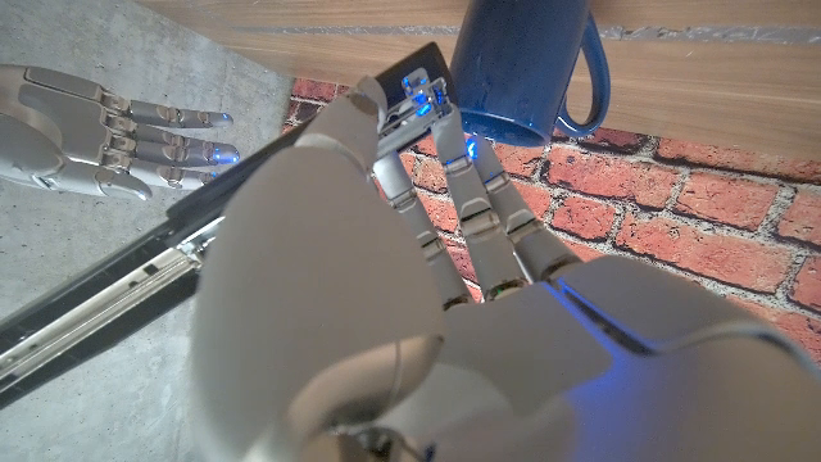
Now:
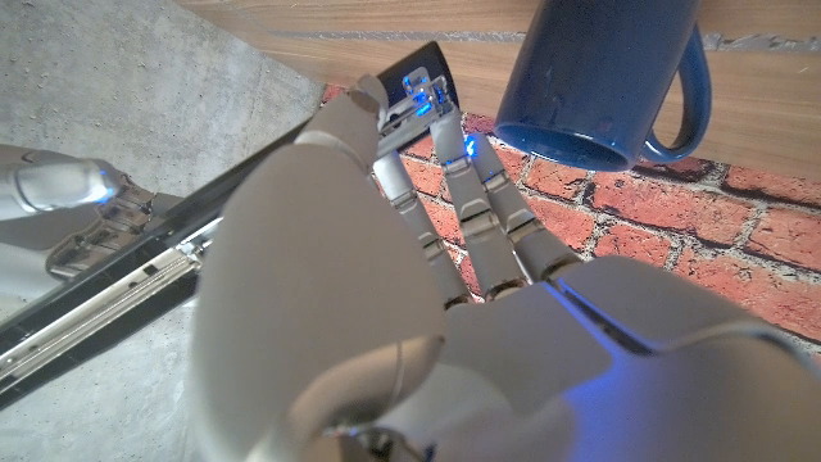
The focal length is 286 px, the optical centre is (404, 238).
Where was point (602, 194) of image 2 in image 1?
[556, 170]
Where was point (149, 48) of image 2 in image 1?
[106, 48]
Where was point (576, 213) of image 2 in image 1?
[534, 189]
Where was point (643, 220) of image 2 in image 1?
[591, 191]
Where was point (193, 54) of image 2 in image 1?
[154, 52]
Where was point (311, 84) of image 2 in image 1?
[278, 77]
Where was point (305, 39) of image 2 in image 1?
[270, 34]
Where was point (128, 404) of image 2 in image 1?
[115, 412]
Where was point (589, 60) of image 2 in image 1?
[506, 55]
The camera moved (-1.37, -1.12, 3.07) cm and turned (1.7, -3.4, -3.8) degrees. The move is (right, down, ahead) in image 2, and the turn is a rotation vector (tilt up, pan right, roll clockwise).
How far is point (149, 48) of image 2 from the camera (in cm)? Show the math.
In image 1: (106, 48)
Lens distortion: small, but non-square pixels can throw off triangulation
Depth by eye ≈ 59.4 cm
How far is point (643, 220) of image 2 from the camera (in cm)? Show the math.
In image 1: (591, 191)
Lens distortion: small
With the camera's turn undone = (591, 191) rotated by (-1.7, 3.4, 3.8) degrees = (618, 211)
Disparity in x = 618 - 643 = -25 px
Pixels from centre = 618 - 404 = 214 px
Depth = (focal length * move right - pixels from centre * move ahead) / disparity = (286 * (-1.37) - 214 * 3.07) / (-25) = (-391.82 - 656.98) / (-25) = -1048.8 / (-25) = 42.0 cm
